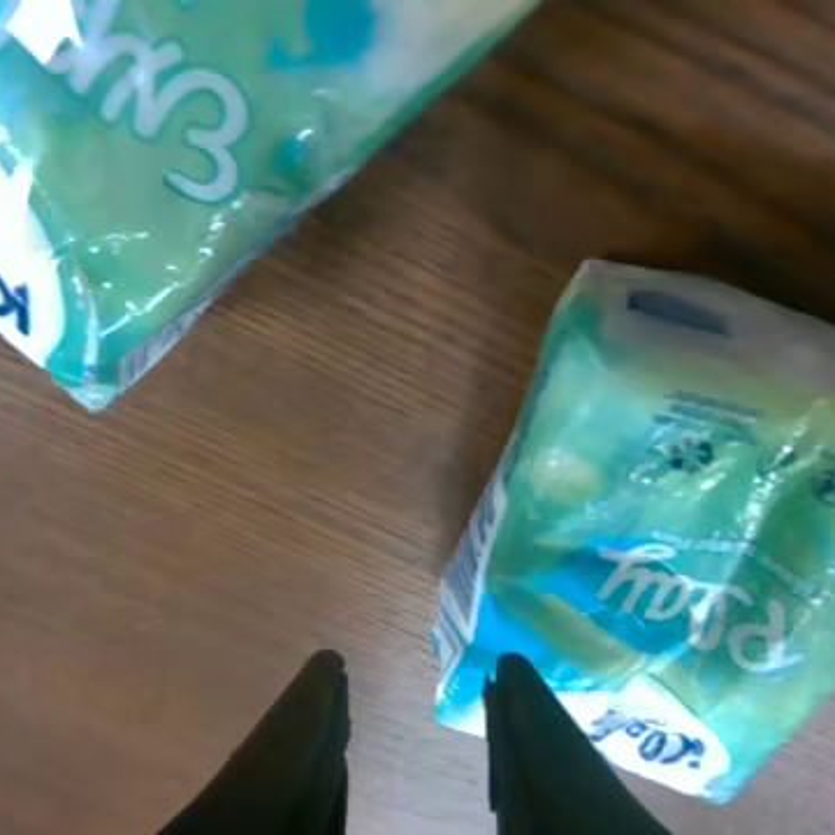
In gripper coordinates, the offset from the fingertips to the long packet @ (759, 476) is 3.8 cm right, 3.0 cm up and 0.1 cm forward.
